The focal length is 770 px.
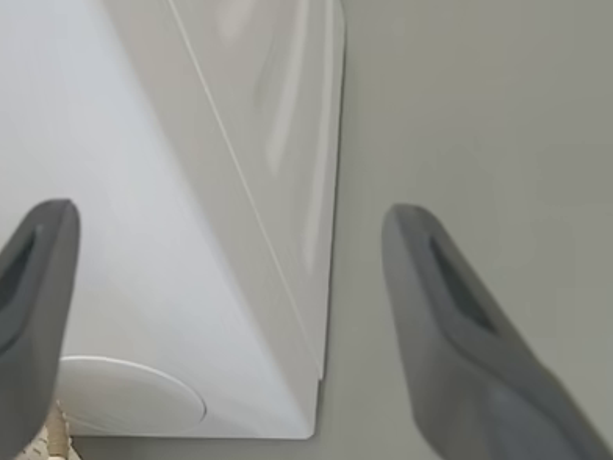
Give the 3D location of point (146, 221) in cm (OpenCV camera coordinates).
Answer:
(-6.5, -0.3, 31.7)

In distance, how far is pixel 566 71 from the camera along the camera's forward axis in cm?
63.9

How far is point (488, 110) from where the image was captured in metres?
0.63

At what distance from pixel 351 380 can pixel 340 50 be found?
0.30 metres

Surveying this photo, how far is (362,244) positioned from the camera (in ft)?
1.89

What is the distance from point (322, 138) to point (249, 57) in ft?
0.60

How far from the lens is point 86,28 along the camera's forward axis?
23.8 centimetres

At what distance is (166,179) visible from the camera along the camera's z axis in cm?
29.6

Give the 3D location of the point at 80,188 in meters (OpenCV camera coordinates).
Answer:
(-0.090, -0.015, 0.305)

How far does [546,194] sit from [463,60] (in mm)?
160

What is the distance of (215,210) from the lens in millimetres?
325

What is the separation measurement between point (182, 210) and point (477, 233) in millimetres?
302

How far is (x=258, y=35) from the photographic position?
411mm

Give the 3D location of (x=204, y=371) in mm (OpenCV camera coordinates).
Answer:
(-54, 74, 419)

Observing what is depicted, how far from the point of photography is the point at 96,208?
0.32 meters

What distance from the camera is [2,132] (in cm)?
28.0

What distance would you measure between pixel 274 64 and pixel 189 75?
0.14 m
